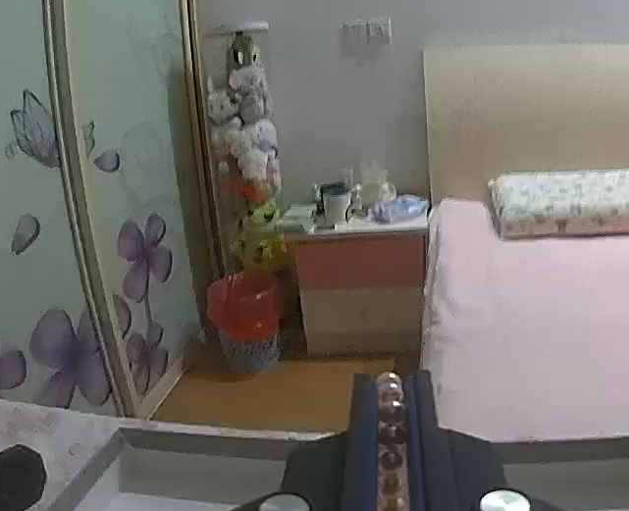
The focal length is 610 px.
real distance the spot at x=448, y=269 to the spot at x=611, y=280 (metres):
0.420
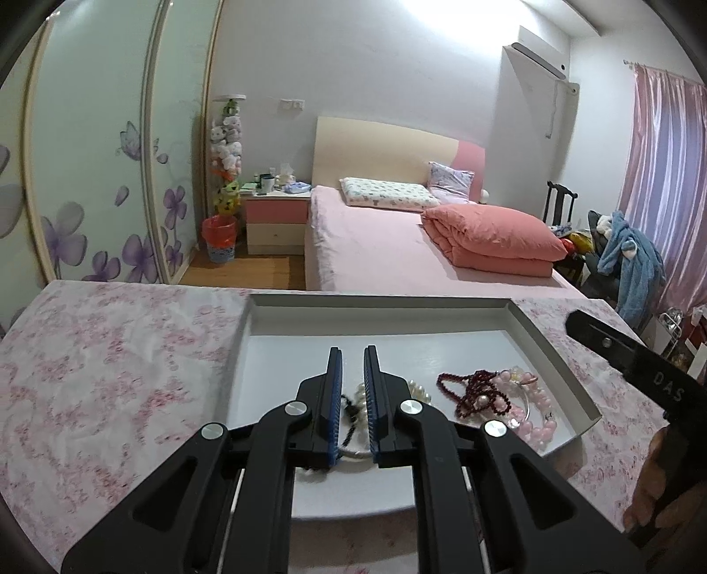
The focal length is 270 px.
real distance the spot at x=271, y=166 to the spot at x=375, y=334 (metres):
1.979
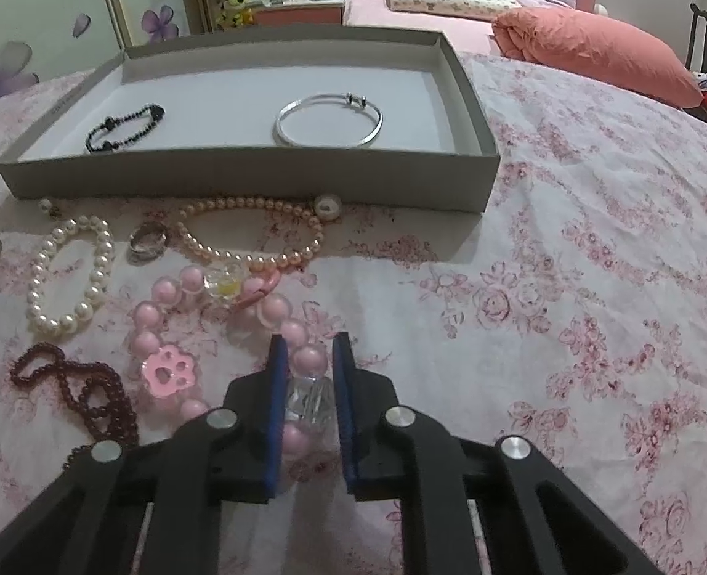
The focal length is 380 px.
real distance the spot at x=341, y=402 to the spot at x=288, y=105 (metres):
0.223
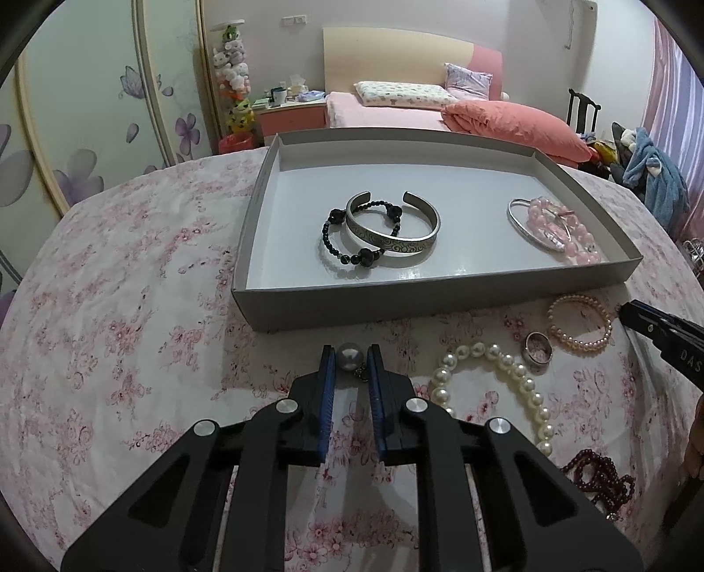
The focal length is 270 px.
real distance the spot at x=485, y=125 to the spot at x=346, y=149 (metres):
1.021
